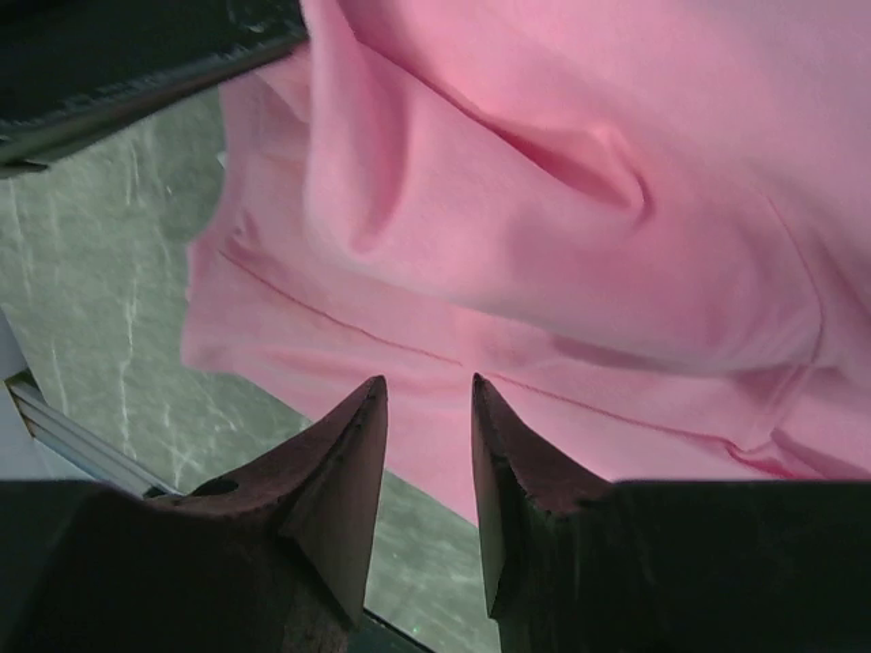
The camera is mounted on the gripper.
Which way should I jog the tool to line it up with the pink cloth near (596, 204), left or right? right
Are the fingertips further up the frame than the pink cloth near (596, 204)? no
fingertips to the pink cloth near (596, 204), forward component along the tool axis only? approximately 2.7cm
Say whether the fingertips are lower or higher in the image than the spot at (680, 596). higher
